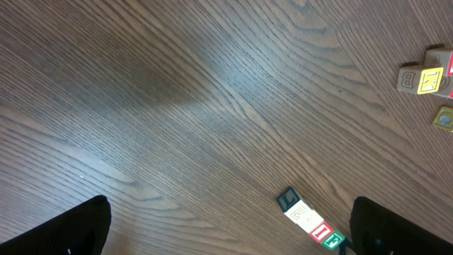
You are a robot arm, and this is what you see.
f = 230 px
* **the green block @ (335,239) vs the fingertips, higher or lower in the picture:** lower
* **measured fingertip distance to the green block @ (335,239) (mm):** 327
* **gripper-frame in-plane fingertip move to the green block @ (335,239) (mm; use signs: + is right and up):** (164, -230)
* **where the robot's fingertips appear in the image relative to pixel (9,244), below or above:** above
